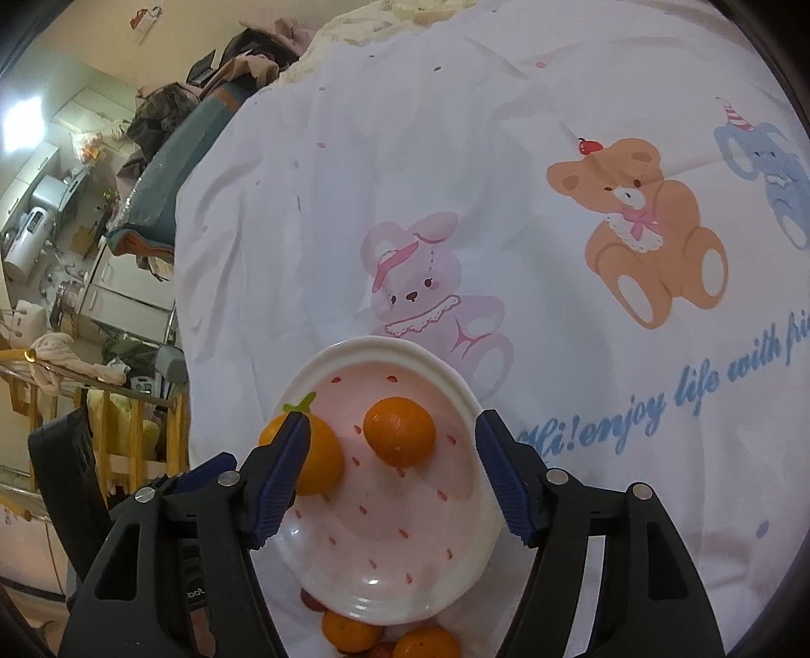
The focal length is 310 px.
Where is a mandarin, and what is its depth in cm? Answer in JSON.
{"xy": [400, 432], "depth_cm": 16.5}
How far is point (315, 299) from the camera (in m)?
0.262
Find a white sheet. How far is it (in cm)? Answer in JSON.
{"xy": [556, 203], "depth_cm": 16.6}
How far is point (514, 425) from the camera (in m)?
0.156
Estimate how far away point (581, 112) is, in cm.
16.5
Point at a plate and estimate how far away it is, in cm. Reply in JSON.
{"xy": [405, 582], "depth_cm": 15.6}
